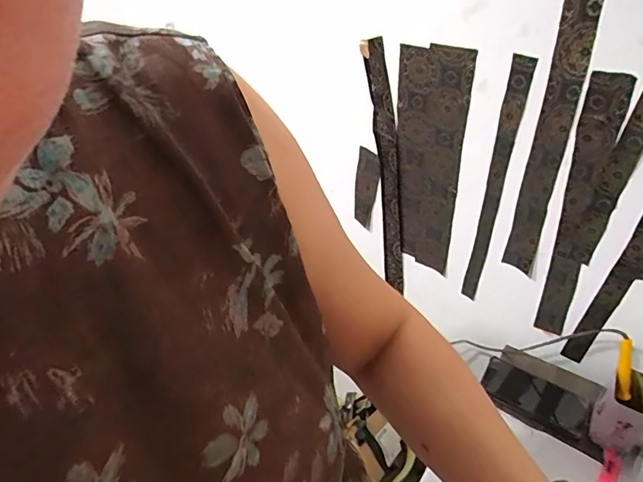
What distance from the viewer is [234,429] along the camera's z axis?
0.201m

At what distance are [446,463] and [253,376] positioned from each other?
0.616ft

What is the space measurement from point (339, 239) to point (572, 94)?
0.404 metres

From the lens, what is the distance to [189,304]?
0.199m

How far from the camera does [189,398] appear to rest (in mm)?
187

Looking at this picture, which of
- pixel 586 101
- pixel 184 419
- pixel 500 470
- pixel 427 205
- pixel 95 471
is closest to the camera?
pixel 95 471

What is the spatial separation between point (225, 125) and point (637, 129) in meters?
0.533

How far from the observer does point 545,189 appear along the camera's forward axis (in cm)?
63.3

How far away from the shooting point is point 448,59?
62.0cm

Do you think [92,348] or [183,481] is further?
[183,481]

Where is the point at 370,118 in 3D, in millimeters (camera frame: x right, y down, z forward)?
(83, -205, 752)

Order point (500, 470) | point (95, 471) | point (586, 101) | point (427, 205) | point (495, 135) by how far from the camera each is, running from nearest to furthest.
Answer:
point (95, 471)
point (500, 470)
point (586, 101)
point (495, 135)
point (427, 205)

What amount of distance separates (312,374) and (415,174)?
1.870ft

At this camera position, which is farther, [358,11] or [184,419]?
[358,11]

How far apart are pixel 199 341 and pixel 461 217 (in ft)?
2.077

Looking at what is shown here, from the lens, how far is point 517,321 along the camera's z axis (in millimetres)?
789

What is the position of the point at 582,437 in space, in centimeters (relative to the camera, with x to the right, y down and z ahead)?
(40.5, 30.4, 66.9)

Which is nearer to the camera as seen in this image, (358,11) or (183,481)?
(183,481)

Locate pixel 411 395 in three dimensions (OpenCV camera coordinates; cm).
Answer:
(7.0, 11.9, 34.4)

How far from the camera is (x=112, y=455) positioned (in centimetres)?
16.9

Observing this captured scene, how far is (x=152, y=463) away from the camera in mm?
179

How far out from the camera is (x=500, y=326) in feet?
2.685

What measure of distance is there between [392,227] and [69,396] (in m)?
0.740
